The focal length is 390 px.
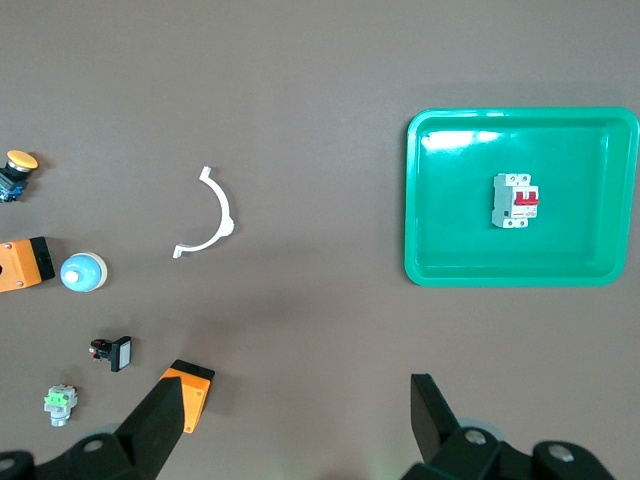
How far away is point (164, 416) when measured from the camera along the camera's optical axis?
131 millimetres

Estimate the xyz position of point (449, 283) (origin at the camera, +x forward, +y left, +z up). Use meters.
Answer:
(0.592, -0.195, -0.064)

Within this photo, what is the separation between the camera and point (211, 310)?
2.093 ft

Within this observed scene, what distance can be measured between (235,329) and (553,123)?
23.12 inches

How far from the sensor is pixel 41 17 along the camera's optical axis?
574 millimetres

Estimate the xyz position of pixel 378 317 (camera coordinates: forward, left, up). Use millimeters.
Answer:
(631, -91, -124)

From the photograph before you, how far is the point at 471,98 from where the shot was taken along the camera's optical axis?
57.5 centimetres

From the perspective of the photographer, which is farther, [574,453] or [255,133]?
[255,133]

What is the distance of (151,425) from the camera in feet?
0.396

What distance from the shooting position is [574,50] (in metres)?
0.559

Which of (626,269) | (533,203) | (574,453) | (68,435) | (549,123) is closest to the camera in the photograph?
(574,453)

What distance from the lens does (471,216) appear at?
1.977 ft

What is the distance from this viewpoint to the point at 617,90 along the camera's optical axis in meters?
0.566

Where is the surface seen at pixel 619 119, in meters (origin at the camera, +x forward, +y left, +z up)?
(0.549, -0.426, 0.175)

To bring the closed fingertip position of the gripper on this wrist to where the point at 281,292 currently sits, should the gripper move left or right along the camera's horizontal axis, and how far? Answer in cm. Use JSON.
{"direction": "left", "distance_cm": 5.6}

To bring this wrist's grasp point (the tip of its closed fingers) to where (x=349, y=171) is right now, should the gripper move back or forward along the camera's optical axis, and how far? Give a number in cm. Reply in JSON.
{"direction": "forward", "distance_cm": 43.3}

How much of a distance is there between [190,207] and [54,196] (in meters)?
0.222

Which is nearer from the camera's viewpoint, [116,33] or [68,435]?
[116,33]

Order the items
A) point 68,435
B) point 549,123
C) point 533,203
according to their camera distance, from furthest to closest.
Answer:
point 68,435 → point 549,123 → point 533,203

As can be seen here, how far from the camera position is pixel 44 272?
2.020 ft

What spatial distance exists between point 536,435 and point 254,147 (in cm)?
67.2

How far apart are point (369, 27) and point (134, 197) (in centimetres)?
44.3

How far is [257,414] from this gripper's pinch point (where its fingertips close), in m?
0.565

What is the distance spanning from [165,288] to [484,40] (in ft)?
2.044

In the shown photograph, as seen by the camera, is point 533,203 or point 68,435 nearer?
point 533,203

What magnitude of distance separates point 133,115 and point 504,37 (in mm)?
567

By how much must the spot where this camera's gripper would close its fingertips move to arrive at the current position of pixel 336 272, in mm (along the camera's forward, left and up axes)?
(458, -33, 10)
